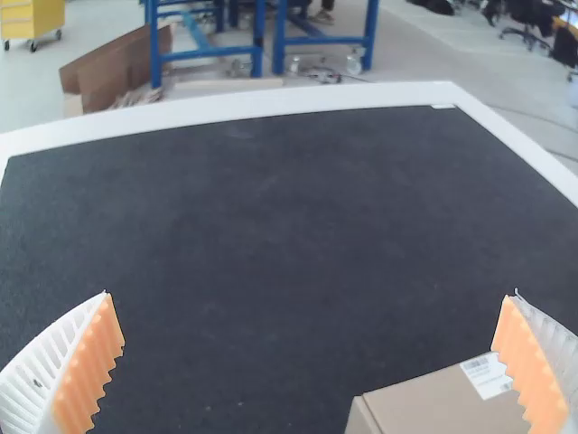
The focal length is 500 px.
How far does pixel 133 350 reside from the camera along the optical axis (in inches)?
19.29

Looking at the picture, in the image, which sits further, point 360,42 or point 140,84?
point 360,42

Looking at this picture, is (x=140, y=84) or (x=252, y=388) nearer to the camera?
(x=252, y=388)

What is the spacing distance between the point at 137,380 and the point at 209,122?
60.9 centimetres

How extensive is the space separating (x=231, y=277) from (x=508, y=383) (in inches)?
14.06

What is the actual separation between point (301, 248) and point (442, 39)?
4.924 meters

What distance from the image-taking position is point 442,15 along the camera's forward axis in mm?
6046

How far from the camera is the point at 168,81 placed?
10.090 feet

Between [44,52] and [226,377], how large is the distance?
445.0 centimetres

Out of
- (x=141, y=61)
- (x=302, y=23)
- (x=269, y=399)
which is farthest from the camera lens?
(x=302, y=23)

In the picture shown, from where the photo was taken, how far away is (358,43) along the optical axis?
361.0 cm

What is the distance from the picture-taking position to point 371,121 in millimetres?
1004

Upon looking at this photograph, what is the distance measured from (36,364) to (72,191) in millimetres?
714

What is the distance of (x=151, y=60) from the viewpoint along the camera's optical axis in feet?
9.603

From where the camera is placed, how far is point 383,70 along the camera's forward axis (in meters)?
3.725

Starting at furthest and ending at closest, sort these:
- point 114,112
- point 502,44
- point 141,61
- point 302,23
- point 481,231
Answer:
1. point 502,44
2. point 302,23
3. point 141,61
4. point 114,112
5. point 481,231

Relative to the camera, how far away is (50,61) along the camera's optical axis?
3.527m

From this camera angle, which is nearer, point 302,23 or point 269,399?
point 269,399

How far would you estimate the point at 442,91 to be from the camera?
4.011ft

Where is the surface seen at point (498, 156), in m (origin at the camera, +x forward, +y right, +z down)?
(0.943, 0.381, -0.140)

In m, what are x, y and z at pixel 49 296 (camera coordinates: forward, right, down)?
(0.534, -0.326, 0.087)

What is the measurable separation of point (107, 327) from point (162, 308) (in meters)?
0.451

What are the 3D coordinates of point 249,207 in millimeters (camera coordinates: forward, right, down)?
(722, -90, -27)
